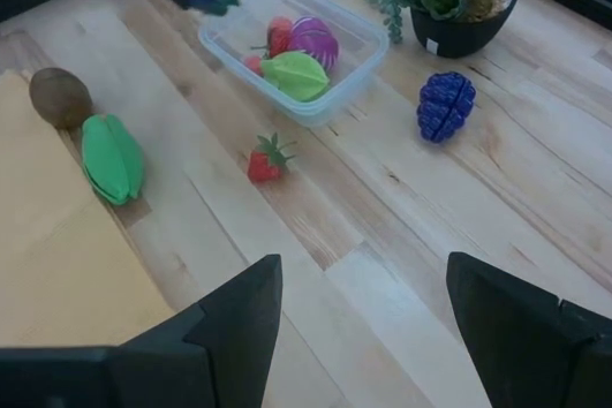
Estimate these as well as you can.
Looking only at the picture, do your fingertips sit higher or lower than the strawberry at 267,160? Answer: The fingertips are lower in the picture.
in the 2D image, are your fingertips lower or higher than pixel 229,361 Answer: In the 2D image, the fingertips appear higher than pixel 229,361.
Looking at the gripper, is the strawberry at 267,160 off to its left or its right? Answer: Left for the strawberry at 267,160.
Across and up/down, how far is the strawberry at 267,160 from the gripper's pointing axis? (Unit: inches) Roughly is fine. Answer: The gripper should go 3 in left and 1 in down.
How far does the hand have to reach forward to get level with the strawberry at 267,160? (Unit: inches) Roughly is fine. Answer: 9 in from the fingertips.
